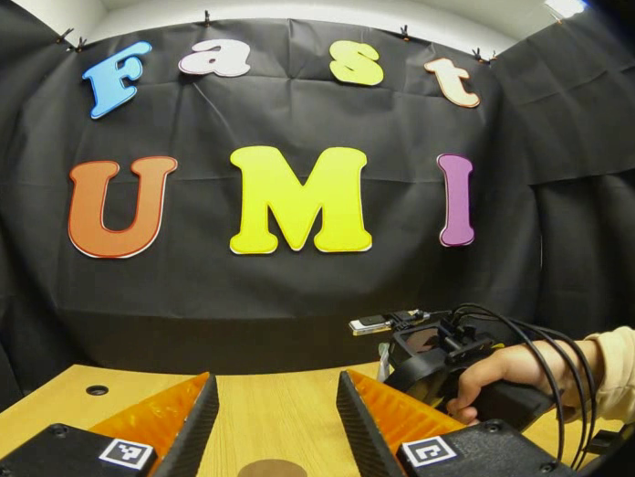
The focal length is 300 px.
The estimated depth of pixel 223,257 from the camera is 64 centimetres.
The difference in camera distance, the worktop located at 265,415 minus the coaster located at 271,476, is 18 centimetres.
The distance from the camera to pixel 92,322 is 51 centimetres.
The camera is separated from pixel 71,205 by 53 centimetres.
From where the picture was taken, pixel 458,161 is about 83 centimetres away.
